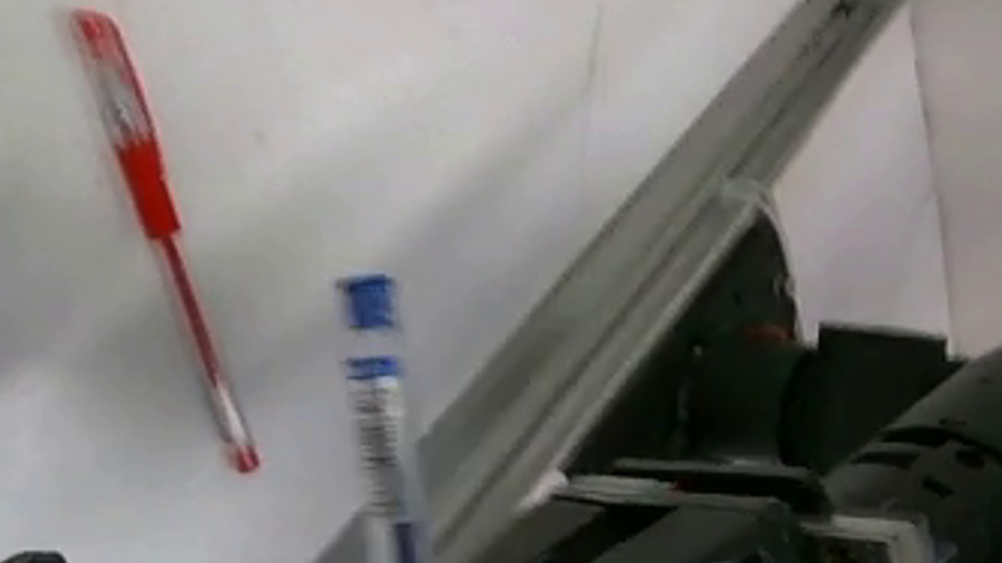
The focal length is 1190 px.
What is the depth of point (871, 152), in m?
0.693
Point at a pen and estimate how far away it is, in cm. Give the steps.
Position in the image: (115, 82)
Edges: (89, 9), (244, 472)
Apparent size = √((244 - 89)² + (472 - 9)²) = 488 px
Real size ≈ 14.9 cm
Distance = focal length × real size / apparent size = 1190 × 14.9 / 488 = 36.3 cm
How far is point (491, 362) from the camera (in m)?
0.484
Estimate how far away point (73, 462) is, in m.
0.349
